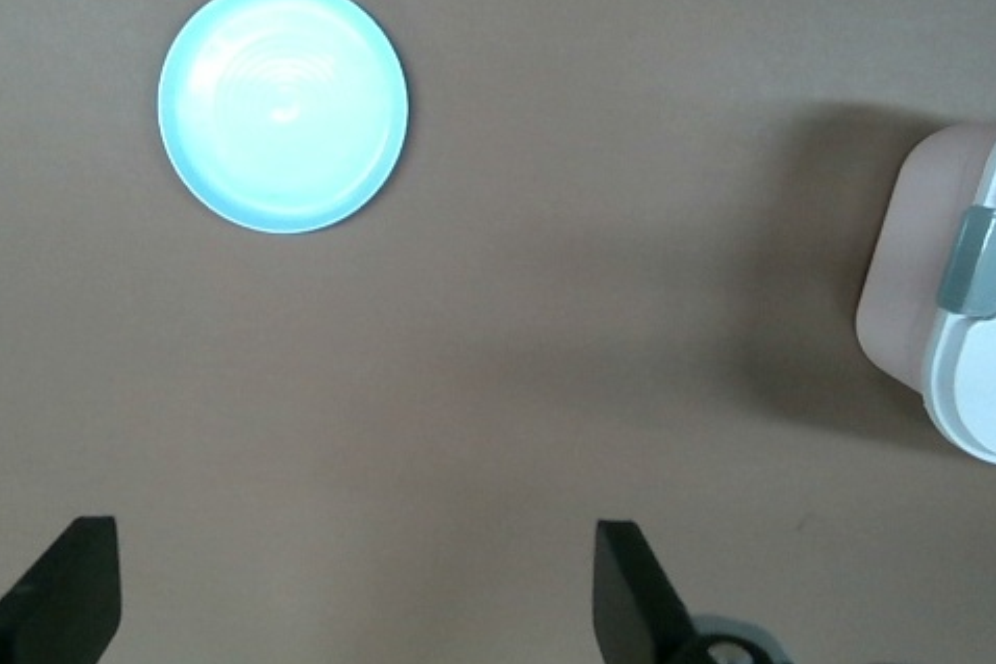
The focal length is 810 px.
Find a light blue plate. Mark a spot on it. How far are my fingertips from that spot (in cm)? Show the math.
Where the fingertips would meet: pixel (355, 565), depth ≈ 16.4 cm
Light blue plate: pixel (282, 80), depth ≈ 60.2 cm
Ahead = object depth - fingertip depth = 60.2 - 16.4 = 43.8 cm
Right of the fingertips ≈ -8.2 cm
Down from the fingertips ≈ -19.7 cm
Straight-line distance = √(ahead² + right² + down²) = √(43.8² + (-8.2)² + (-19.7)²) = 48.7 cm
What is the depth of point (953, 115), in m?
0.616
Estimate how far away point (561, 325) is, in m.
0.642
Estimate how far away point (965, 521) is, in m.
0.670
